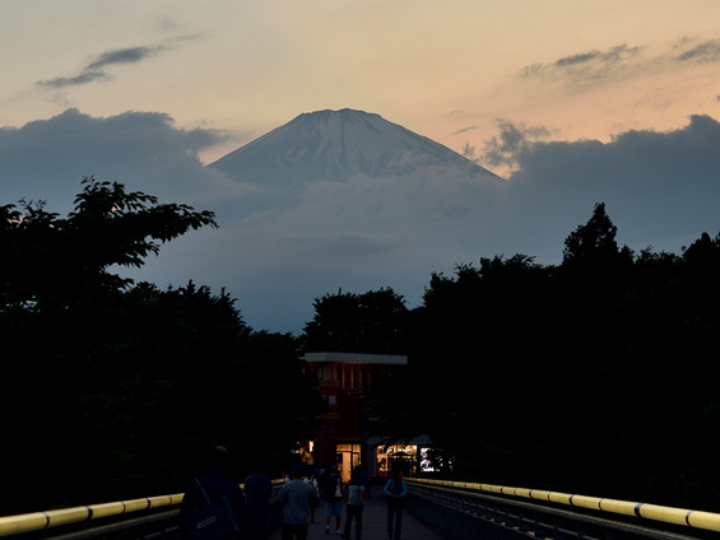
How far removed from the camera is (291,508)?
24.8 metres

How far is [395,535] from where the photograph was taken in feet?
120

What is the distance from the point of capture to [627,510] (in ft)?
40.2

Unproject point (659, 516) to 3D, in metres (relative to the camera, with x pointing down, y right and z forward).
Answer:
(1.88, 2.28, 10.87)

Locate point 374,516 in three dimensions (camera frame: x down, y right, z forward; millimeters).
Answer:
(11339, 638, 65380)

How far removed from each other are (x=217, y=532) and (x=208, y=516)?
188 millimetres

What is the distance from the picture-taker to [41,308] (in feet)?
162

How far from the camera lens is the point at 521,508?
20146 millimetres

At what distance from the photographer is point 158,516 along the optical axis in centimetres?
1599

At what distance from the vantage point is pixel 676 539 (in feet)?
33.3

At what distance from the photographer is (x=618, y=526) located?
12468mm

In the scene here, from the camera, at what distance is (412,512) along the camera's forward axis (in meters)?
57.5

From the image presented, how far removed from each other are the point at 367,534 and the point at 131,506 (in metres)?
28.5

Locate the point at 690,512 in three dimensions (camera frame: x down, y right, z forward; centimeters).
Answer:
(172, 233, 1010)

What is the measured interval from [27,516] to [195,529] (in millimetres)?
2631
